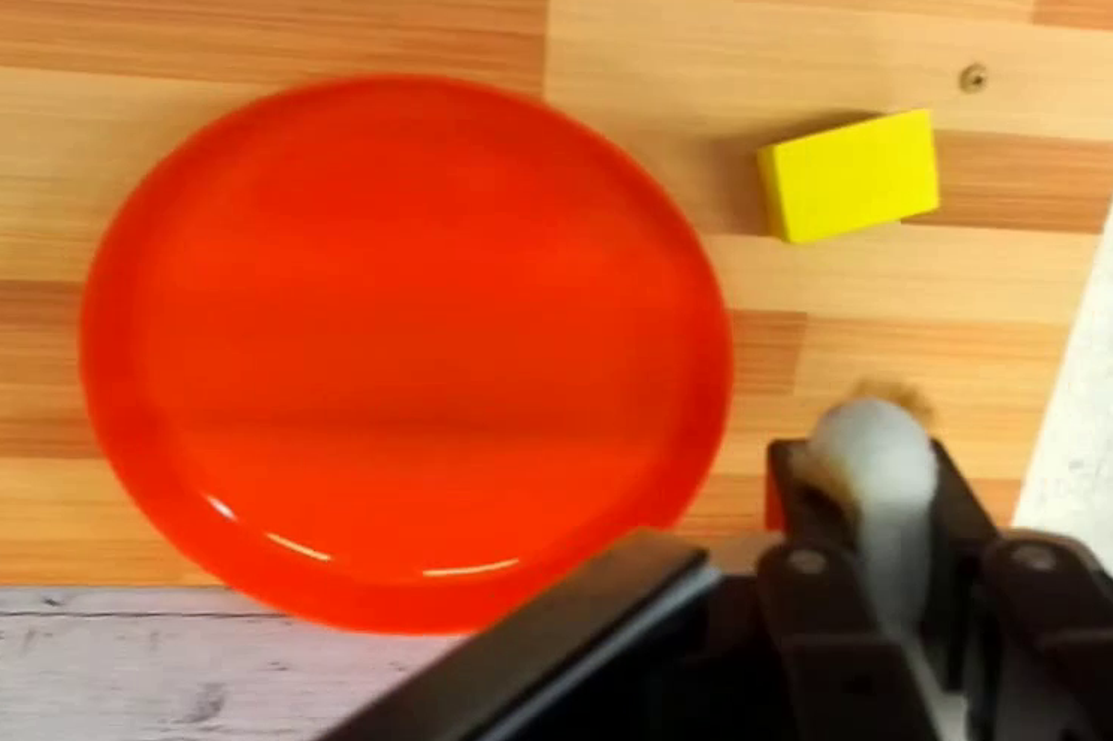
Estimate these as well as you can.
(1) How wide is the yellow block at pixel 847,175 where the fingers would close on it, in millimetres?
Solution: Probably around 26 millimetres.
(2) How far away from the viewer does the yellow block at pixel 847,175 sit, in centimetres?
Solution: It's 28 centimetres away.
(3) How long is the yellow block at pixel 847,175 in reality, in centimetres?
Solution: 4 centimetres end to end.
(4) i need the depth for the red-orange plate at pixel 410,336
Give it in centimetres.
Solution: Looks like 32 centimetres.
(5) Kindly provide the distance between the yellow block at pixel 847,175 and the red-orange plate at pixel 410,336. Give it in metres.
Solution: Straight line: 0.14 metres.
